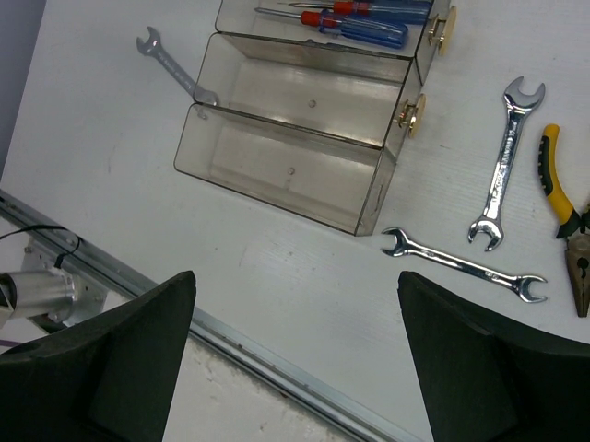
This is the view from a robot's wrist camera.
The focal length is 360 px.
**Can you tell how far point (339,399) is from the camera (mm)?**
376 mm

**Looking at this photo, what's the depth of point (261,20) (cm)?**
43.4 cm

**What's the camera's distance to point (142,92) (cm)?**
50.9 cm

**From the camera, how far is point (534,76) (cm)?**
31.6 cm

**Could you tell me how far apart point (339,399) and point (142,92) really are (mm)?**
473 mm

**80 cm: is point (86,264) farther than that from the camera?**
nope

